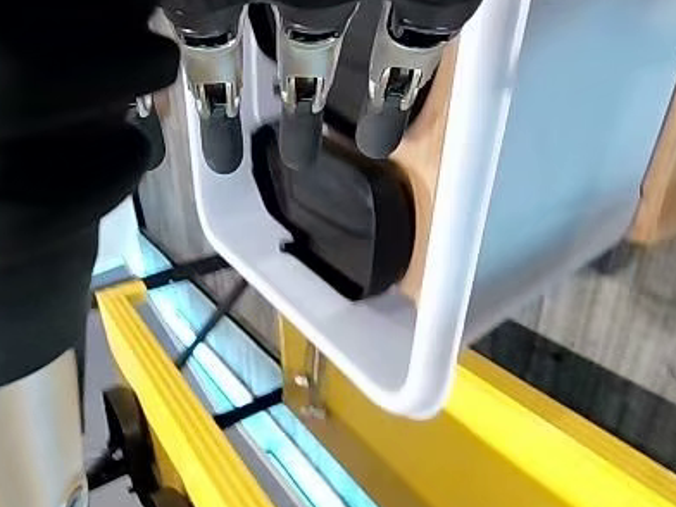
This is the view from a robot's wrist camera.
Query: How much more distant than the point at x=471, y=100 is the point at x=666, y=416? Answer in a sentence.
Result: The range offset of the point at x=666, y=416 beyond the point at x=471, y=100 is 38 centimetres.
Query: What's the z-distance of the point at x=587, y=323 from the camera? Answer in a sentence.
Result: In camera coordinates, the point at x=587, y=323 has a depth of 67 centimetres.
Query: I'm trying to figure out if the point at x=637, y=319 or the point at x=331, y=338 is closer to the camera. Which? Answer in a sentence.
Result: Between the point at x=637, y=319 and the point at x=331, y=338, the one that comes first in depth is the point at x=331, y=338.
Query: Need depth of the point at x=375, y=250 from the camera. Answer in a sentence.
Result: The point at x=375, y=250 appears at a camera distance of 41 centimetres.
